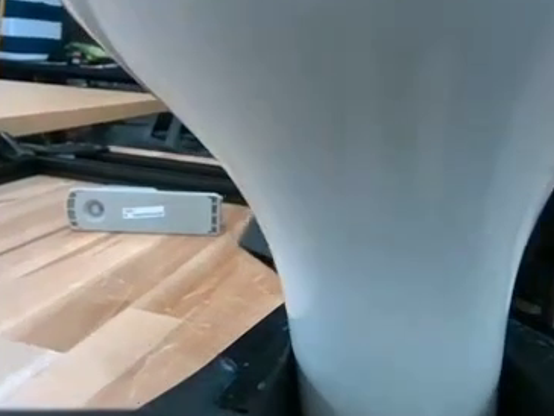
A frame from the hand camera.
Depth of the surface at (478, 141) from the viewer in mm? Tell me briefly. Close to 51 millimetres.
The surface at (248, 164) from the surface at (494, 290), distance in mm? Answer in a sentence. I get 37 millimetres.
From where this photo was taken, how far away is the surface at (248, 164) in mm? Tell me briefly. Roughly 62 millimetres.
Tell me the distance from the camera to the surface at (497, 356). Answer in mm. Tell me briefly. About 70 millimetres.
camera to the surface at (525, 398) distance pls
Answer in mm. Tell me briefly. Roughly 64 millimetres from the viewpoint.
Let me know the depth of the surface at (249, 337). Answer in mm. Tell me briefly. 82 millimetres.
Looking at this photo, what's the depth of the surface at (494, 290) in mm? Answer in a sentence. Its depth is about 64 millimetres.
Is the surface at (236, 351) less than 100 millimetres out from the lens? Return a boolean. True
